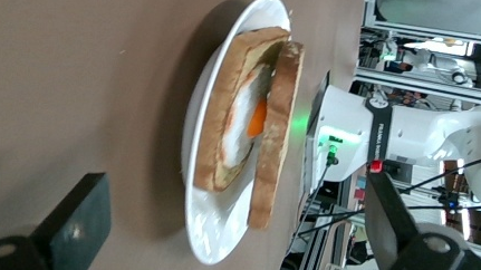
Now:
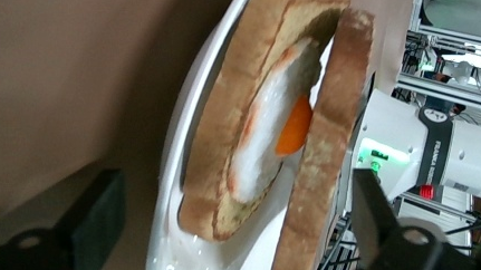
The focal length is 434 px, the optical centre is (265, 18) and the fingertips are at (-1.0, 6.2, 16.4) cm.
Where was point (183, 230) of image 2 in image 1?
[195, 185]
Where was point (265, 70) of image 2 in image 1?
[237, 87]
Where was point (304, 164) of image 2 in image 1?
[263, 139]
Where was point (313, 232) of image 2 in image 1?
[272, 179]
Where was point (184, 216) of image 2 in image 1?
[196, 176]
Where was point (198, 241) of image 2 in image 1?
[204, 192]
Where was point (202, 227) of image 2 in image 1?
[206, 182]
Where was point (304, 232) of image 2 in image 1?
[267, 180]
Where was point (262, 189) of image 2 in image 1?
[241, 158]
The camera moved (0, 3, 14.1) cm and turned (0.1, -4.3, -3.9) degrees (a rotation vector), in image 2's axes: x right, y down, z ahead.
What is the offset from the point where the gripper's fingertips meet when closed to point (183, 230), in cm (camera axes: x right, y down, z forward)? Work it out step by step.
In image 1: (195, 185)
Lens distortion: small
With the camera's turn undone = (195, 185) rotated by (-0.1, 4.3, 3.9) degrees = (217, 180)
Parallax in y = 180 - 230 = -50 px
Pixels from centre = 180 - 18 = 162 px
Depth = (focal length * move down - pixels from centre * move ahead) / parallax = (434 * 3 - 162 * 14.1) / (-50) = (1302 - 2284.2) / (-50) = -982.2 / (-50) = 19.6 cm
Right of the camera ~ -3.8 cm
Down from the camera ~ 9.7 cm
Offset = (right, down, depth) - fingertips = (-3.8, 9.7, 19.6) - (-1.0, 6.2, 16.4) = (-2.8, 3.5, 3.2) cm
Between the fingers? no
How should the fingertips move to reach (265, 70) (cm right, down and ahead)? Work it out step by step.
In image 1: (237, 87)
Lens distortion: small
With the camera's turn undone = (237, 87) rotated by (-0.1, 4.3, 3.9) degrees = (265, 87)
Parallax in y = 87 - 70 = 17 px
Pixels from centre = 87 - 18 = 69 px
Depth = (focal length * move down - pixels from centre * move ahead) / parallax = (434 * 3 - 69 * 14.1) / 17 = (1302 - 972.9) / 17 = 329.1 / 17 = 19.4 cm
Right of the camera = (x - centre x) * depth / focal length = (265 - 265) * 19.4 / 434 = 0.0 cm
Down from the camera = (y - centre y) * depth / focal length = (70 - 18) * 19.4 / 434 = 2.3 cm
Offset = (right, down, depth) - fingertips = (0.0, 2.3, 19.4) - (-1.0, 6.2, 16.4) = (1.0, -3.9, 3.0) cm
Between the fingers? no
